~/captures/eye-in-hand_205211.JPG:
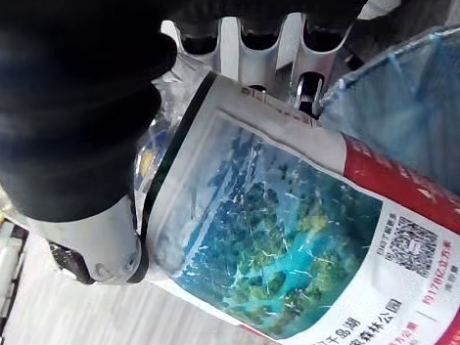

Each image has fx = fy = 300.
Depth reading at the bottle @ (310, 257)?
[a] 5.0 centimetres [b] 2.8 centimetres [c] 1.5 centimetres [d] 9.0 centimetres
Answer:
d
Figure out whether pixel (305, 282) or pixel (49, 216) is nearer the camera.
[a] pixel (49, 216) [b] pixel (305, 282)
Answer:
a
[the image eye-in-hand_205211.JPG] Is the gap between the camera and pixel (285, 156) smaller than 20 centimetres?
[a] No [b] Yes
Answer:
b
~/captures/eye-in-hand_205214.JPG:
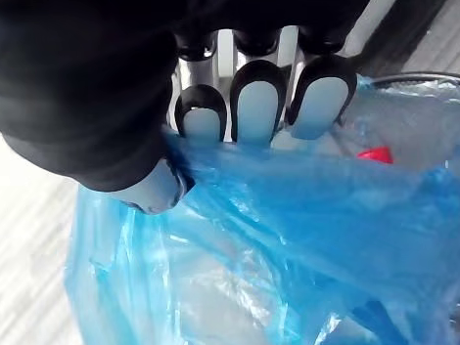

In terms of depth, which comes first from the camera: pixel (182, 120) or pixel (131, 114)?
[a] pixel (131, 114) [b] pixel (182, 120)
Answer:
a
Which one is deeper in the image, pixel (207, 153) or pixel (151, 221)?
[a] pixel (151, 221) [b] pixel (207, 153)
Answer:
a
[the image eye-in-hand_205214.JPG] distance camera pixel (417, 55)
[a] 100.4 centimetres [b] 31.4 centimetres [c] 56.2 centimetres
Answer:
c
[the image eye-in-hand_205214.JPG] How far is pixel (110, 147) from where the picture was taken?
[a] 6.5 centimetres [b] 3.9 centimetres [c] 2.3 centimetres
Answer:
a
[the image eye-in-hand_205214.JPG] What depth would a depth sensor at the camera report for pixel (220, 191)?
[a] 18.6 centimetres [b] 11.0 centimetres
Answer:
b
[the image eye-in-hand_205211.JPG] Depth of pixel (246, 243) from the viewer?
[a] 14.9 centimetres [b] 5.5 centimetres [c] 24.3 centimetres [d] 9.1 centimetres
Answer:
d
